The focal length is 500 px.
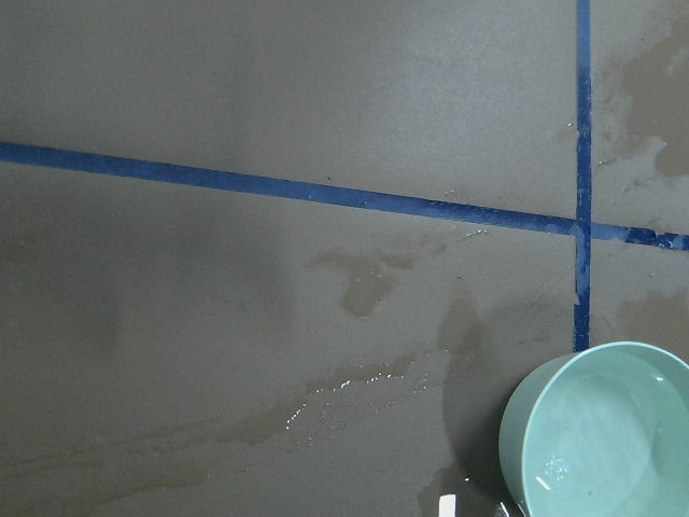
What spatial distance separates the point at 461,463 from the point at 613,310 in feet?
0.43

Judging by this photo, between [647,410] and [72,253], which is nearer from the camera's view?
[72,253]

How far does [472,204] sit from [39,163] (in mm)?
228

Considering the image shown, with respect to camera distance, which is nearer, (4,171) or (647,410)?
(4,171)

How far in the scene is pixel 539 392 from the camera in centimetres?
24.1

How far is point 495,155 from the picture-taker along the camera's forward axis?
29.6cm

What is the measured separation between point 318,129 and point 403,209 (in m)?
0.06

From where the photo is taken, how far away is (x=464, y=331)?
0.28m

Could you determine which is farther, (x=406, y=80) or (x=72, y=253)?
(x=406, y=80)

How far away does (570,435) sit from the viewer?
0.28 metres

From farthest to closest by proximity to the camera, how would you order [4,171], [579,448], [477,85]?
[477,85] > [579,448] > [4,171]

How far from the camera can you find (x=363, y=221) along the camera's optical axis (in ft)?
0.90

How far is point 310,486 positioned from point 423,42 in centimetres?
25.5

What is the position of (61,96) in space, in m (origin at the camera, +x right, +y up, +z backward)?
(-0.142, 0.083, -0.251)

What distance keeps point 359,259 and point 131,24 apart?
172 mm

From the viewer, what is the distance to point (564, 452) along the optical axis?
0.27 meters

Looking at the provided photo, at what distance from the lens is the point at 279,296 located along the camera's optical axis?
0.26 metres

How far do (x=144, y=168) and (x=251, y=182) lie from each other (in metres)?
0.05

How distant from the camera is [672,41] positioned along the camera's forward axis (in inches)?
13.08

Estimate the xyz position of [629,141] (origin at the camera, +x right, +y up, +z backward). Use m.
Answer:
(0.180, 0.076, -0.316)

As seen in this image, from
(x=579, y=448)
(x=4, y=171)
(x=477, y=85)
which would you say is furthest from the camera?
(x=477, y=85)

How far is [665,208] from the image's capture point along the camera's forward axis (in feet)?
1.04

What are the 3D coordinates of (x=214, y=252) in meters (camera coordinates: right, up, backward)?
(-0.067, 0.005, -0.258)
